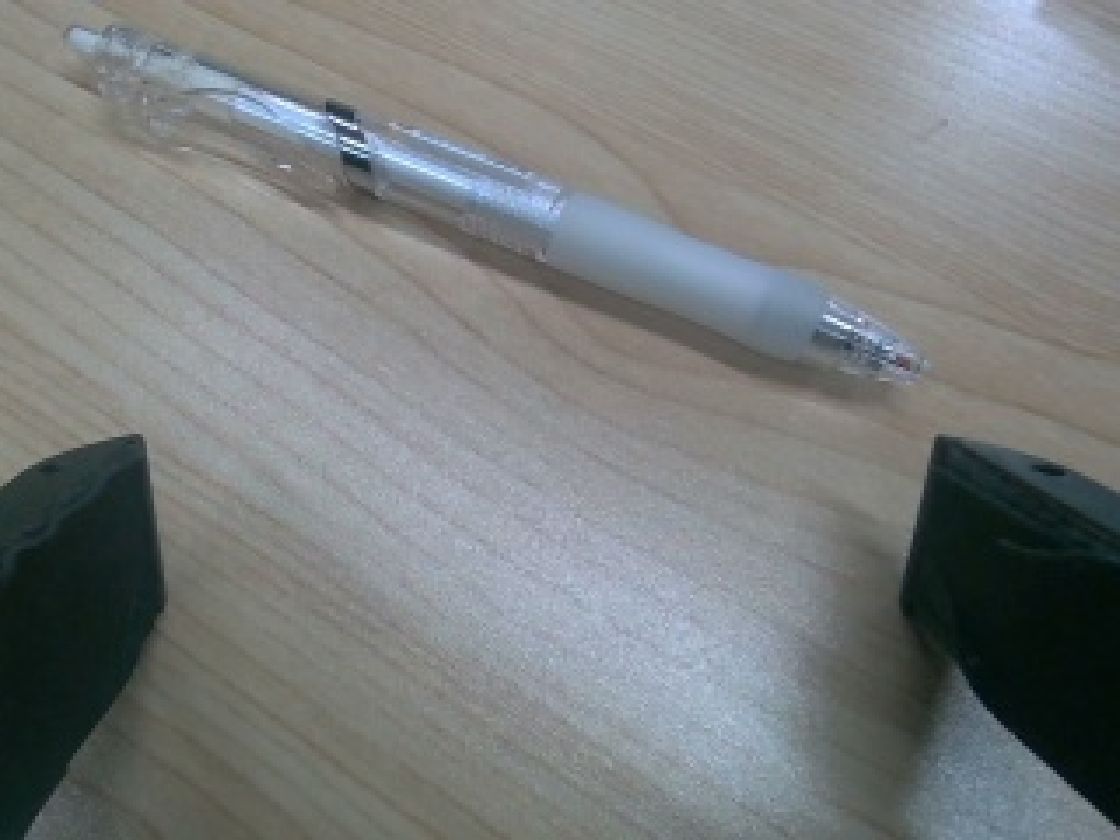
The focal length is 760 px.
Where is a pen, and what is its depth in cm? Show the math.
Pixel: (180, 96)
Edges: (87, 62), (925, 360)
Span in pixels = √((925 − 87)² + (360 − 62)²) = 889 px
Actual span ≈ 14.5 cm
Distance = focal length × actual span ÷ span in pixels = 760 × 14.5 ÷ 889 = 12.4 cm
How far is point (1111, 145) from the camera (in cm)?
13.1
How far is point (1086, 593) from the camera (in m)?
0.064
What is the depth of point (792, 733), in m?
0.090
